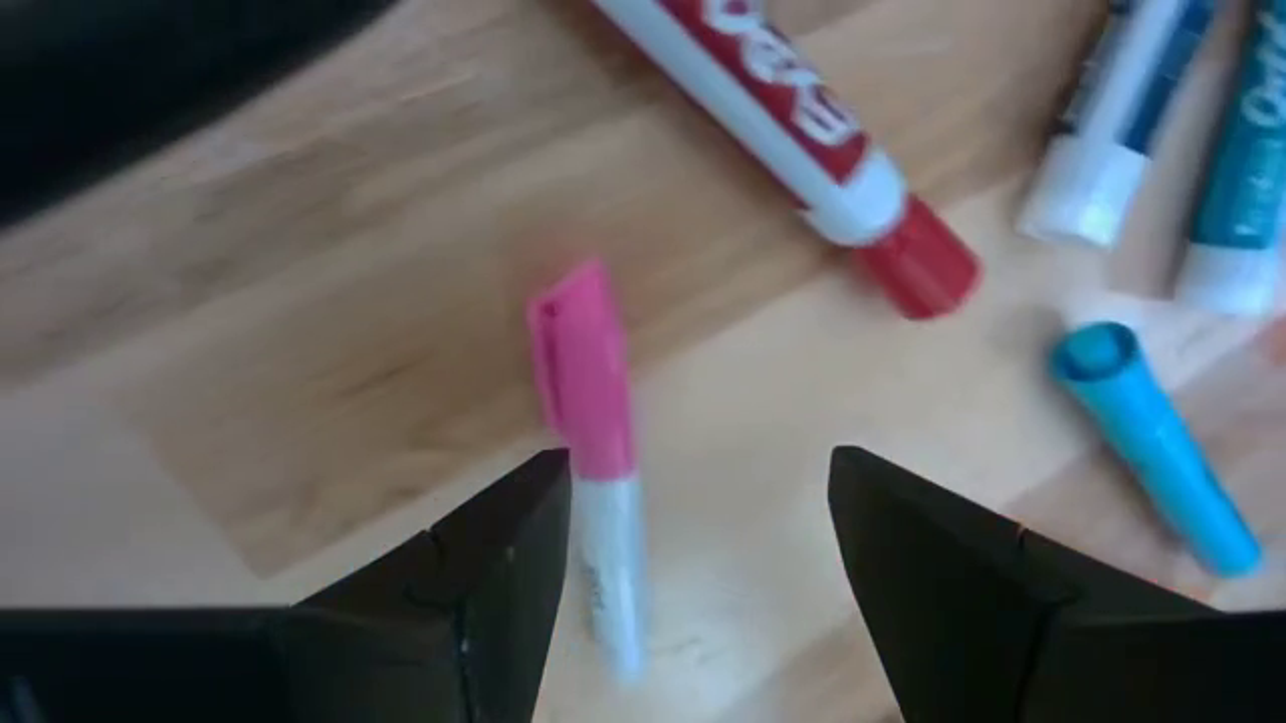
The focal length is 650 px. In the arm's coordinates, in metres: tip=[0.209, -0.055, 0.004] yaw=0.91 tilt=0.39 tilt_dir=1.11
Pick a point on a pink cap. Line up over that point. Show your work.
Pink cap: at (587, 442)
Going straight down, the gripper lands at: (636, 419)
Offset right in the image ≈ -0.014 m
Offset up in the image ≈ 0.000 m
Image right, in the arm's axes = (cos(yaw), sin(yaw)) = (cos(0.91), sin(0.91)) = (0.614, 0.790)
Image up, in the arm's axes = (-sin(yaw), cos(yaw)) = (-0.790, 0.614)
Move = offset right × image right + offset up × image up = -0.014 × (0.614, 0.790) + 0.000 × (-0.790, 0.614) = (-0.009, -0.011) m
Goal = tip + move = (0.209, -0.055) + (-0.009, -0.011) = (0.200, -0.066) m
Distance to move = √((-0.009)² + (-0.011)²) = 0.014 m
Lined up already (within 0.02 m)? 0.014 < 0.02, so yes
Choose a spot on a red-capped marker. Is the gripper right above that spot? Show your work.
Red-capped marker: at (804, 109)
Going straight down, the gripper lands at: (636, 419)
Offset right in the image ≈ 0.017 m
Offset up in the image ≈ 0.059 m
Image right, in the arm's axes = (cos(yaw), sin(yaw)) = (cos(0.91), sin(0.91)) = (0.614, 0.790)
Image up, in the arm's axes = (-sin(yaw), cos(yaw)) = (-0.790, 0.614)
Move = offset right × image right + offset up × image up = 0.017 × (0.614, 0.790) + 0.059 × (-0.790, 0.614) = (-0.036, 0.050) m
Goal = tip + move = (0.209, -0.055) + (-0.036, 0.050) = (0.173, -0.005) m
Distance to move = √((-0.036)² + 0.050²) = 0.062 m
Lined up (within 0.02 m)? 0.062 ≥ 0.02, so no
